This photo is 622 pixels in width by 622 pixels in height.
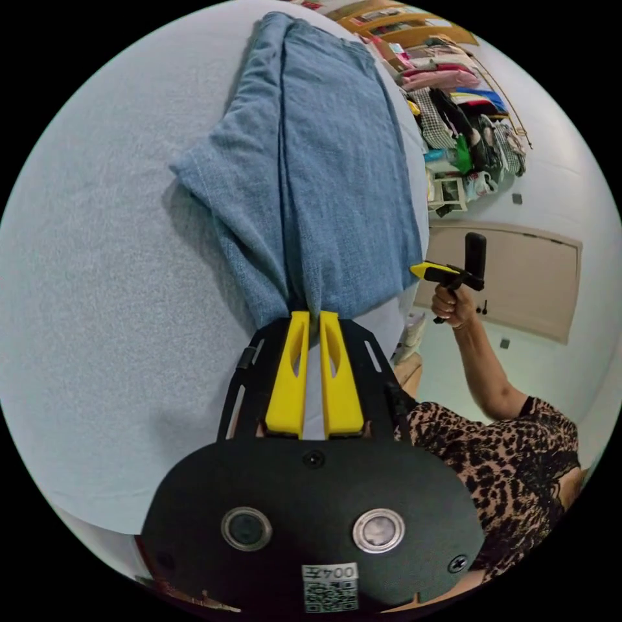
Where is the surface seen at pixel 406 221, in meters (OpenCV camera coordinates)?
(0.162, -0.166, 0.270)

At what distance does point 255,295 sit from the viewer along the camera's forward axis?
13.0 centimetres

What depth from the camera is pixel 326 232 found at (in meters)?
0.161

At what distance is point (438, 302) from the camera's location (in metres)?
0.304

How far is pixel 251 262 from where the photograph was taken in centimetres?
12.4

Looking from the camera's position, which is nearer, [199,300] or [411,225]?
[199,300]

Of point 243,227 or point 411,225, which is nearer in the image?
point 243,227

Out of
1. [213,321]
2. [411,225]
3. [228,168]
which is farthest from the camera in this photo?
[411,225]

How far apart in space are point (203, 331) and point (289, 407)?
0.331 feet

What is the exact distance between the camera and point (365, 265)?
8.24 inches

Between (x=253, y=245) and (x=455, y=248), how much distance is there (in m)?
2.068

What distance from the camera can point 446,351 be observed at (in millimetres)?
1674

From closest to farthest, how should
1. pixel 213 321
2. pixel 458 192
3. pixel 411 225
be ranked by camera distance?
pixel 213 321, pixel 411 225, pixel 458 192

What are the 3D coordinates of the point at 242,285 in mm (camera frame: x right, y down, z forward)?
(-50, -23, 123)

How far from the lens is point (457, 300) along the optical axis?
28.4cm

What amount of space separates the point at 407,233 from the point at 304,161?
0.739ft

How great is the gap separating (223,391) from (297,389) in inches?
4.39

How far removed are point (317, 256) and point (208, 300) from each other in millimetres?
95

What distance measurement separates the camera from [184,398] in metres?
0.124

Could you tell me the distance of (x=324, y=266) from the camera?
0.535 feet

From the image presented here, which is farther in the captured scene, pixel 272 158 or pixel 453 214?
pixel 453 214

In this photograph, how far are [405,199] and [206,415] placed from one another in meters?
0.412

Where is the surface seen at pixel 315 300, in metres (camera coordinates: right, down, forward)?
(0.001, -0.013, 0.146)
